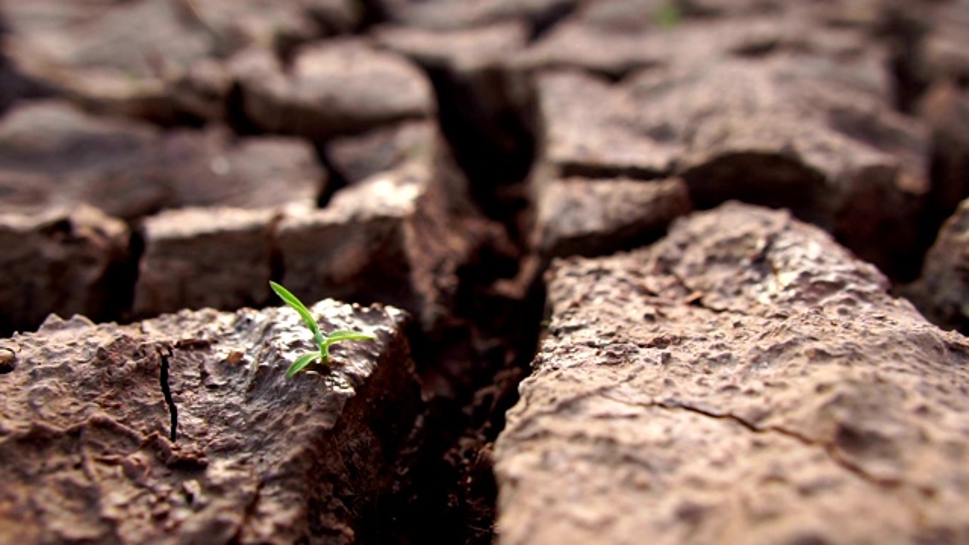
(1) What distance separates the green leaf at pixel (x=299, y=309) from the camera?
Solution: ~0.251 m
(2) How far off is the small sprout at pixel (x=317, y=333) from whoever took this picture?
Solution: ~0.249 m
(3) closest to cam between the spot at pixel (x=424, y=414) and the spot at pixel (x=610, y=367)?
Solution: the spot at pixel (x=610, y=367)
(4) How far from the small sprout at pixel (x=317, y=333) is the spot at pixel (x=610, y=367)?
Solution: ~0.071 m
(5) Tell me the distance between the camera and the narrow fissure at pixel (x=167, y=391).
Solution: ~0.249 m
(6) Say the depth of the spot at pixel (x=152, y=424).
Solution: ~0.240 m
